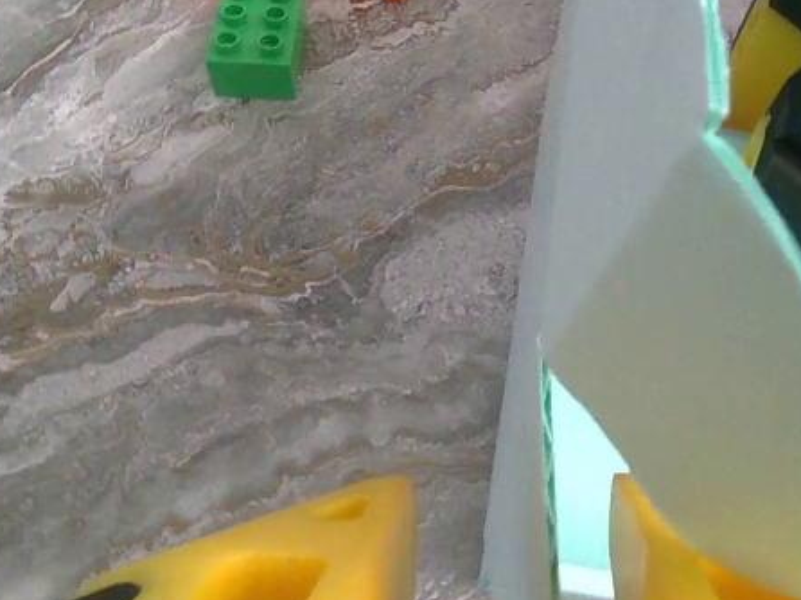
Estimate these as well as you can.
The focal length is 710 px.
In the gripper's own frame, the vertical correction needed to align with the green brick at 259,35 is 1.2 inches up.
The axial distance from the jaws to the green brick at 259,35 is 8.4 inches.
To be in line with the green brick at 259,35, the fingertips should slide 3.9 inches left.
